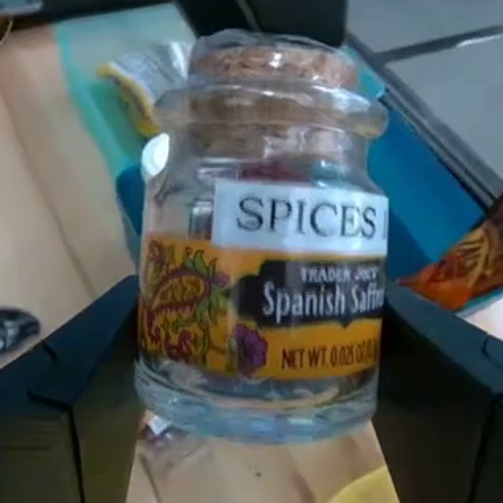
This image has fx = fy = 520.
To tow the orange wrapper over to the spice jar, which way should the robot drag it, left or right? Left.
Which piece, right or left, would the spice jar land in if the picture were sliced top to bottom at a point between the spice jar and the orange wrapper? Left.
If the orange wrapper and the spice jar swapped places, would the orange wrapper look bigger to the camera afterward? Yes.
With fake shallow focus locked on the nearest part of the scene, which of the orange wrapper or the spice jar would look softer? The orange wrapper.
